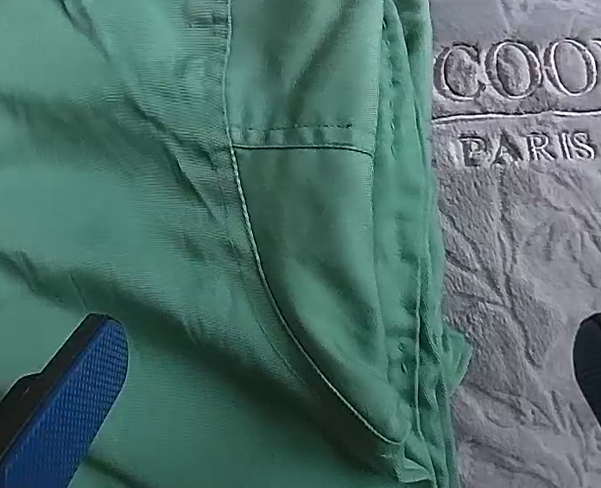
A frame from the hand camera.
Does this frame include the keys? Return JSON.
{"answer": false}

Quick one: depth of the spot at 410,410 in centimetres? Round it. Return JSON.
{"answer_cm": 19}

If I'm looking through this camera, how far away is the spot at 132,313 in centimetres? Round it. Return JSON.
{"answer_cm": 20}

